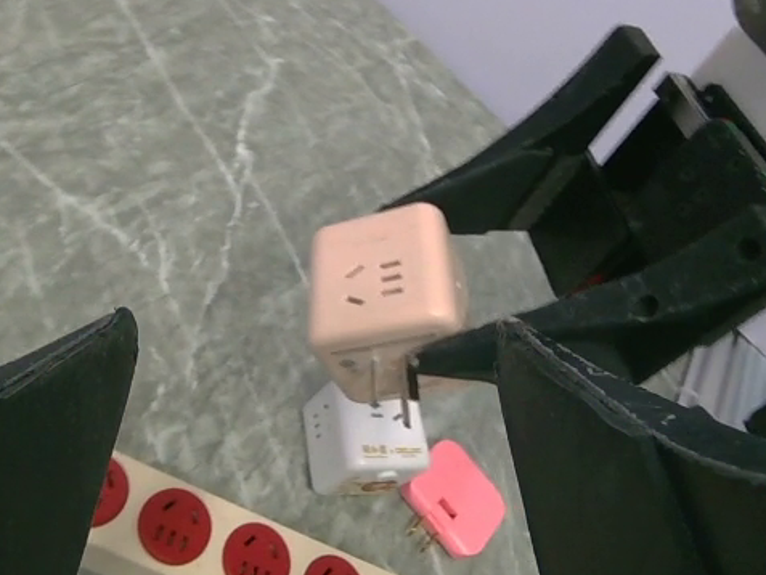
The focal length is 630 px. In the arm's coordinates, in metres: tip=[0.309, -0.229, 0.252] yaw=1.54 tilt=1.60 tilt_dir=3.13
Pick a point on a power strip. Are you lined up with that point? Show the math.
Power strip: at (167, 540)
Spot straight below the gripper: (129, 556)
Gap right in the image ≈ 0.016 m
Gap up in the image ≈ 0.009 m
Image right, in the arm's axes = (cos(yaw), sin(yaw)) = (cos(1.54), sin(1.54)) = (0.031, 1.000)
Image up, in the arm's axes = (-sin(yaw), cos(yaw)) = (-1.000, 0.031)
Move = gap right × image right + gap up × image up = 0.016 × (0.031, 1.000) + 0.009 × (-1.000, 0.031) = (-0.009, 0.016) m
New position = tip + move = (0.309, -0.229) + (-0.009, 0.016) = (0.300, -0.213) m
Distance to move = √((-0.009)² + 0.016²) = 0.018 m
Lined up (within 0.02 m)? 0.018 < 0.02, so yes
